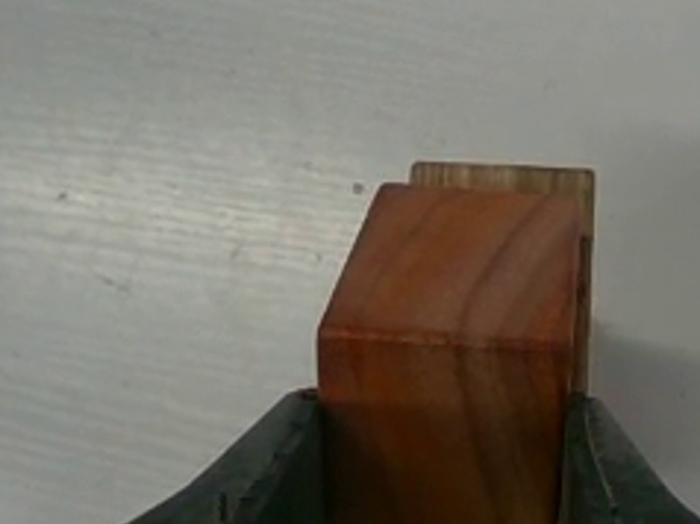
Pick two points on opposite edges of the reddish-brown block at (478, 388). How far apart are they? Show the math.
Physical span ~ 3.0 cm
Endpoints: (318, 376), (567, 396)
Apparent span = sqrt((567 - 318)**2 + (396 - 376)**2) = 250 px
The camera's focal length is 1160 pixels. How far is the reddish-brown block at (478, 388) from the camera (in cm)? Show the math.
Depth = focal length * physical span / apparent span = 1160 * 3.0 / 250 = 13.9 cm
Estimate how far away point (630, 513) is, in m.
0.103
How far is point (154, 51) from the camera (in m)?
0.345
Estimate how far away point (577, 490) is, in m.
0.118
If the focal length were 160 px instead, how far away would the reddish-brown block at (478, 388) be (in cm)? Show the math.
Depth = focal length * physical span / apparent span = 160 * 3.0 / 250 = 1.9 cm
